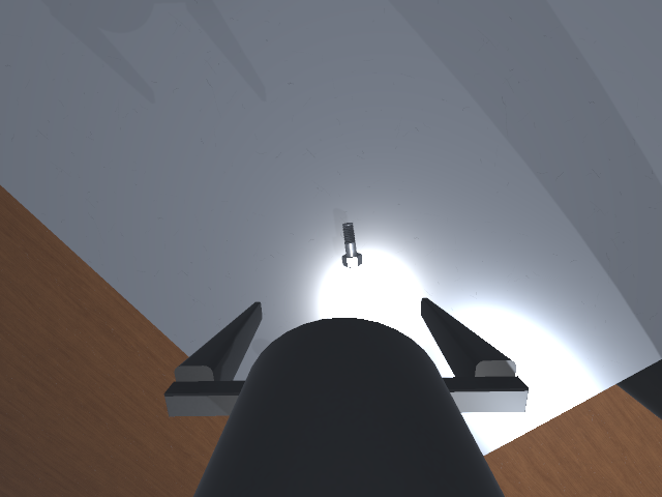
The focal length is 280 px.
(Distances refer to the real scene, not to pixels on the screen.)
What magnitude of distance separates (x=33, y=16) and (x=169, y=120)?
4.90 inches

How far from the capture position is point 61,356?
132.0 centimetres

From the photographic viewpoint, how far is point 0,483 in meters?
1.566

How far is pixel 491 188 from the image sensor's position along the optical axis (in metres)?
0.236

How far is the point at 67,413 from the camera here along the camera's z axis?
1.409 metres

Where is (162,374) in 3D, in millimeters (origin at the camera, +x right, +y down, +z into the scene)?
(-792, 592, 1317)

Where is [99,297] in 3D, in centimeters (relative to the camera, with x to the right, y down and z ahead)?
(-101.5, 21.6, 122.7)

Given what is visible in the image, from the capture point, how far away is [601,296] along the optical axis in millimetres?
256

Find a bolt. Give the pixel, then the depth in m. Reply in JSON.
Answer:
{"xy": [351, 247], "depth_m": 0.243}

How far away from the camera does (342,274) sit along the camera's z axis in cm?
26.3

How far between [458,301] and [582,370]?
0.147 m

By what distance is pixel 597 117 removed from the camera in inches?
8.61

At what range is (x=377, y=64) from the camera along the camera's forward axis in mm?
217

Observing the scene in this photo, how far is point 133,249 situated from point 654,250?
0.470 meters

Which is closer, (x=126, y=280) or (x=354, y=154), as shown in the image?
(x=354, y=154)

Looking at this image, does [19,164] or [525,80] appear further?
[19,164]

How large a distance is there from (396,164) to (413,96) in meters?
0.052

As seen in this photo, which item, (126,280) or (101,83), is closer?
(101,83)
